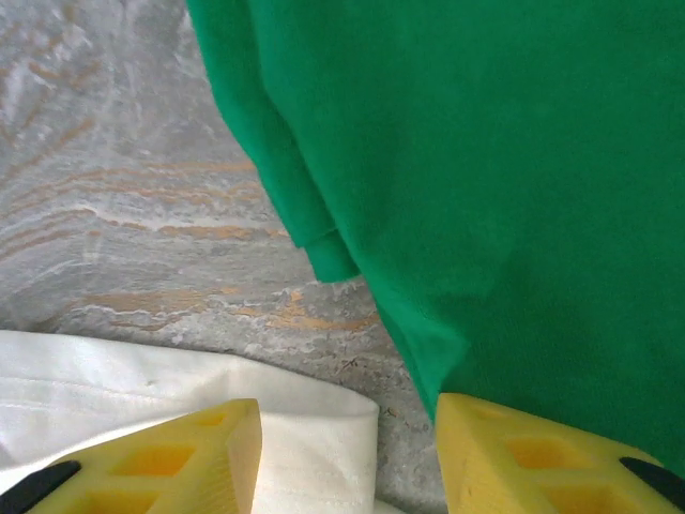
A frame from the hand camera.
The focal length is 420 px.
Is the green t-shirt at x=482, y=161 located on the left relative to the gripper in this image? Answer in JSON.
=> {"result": false}
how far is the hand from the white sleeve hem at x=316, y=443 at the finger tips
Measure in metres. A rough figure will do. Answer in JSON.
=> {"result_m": 0.03}
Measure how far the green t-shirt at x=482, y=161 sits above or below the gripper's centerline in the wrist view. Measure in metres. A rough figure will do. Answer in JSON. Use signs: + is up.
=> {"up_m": 0.06}
